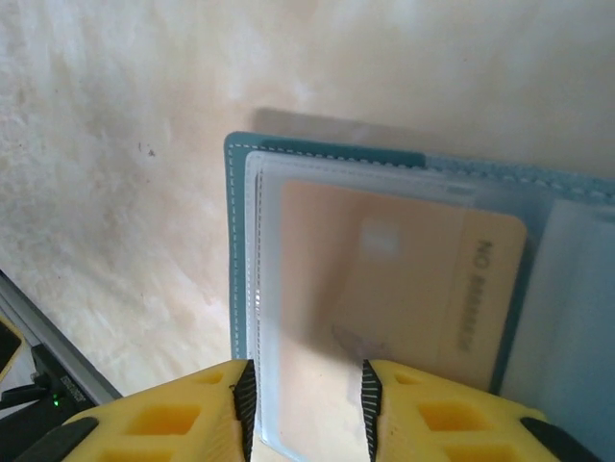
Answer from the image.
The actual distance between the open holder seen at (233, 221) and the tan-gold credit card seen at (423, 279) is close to 2.4 in.
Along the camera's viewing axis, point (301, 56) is 3.9 in out.
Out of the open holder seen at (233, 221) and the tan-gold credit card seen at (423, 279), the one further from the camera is the open holder.
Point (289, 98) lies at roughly 4.1 in from the camera.
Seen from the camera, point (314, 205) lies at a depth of 3.5 in.
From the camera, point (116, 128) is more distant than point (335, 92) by 3.1 in.
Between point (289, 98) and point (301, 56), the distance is 0.4 in.
